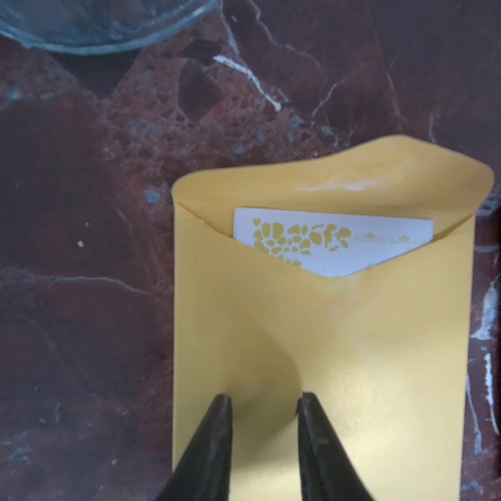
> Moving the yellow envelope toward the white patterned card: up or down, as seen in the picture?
Up
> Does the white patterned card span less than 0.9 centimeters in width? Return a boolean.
False
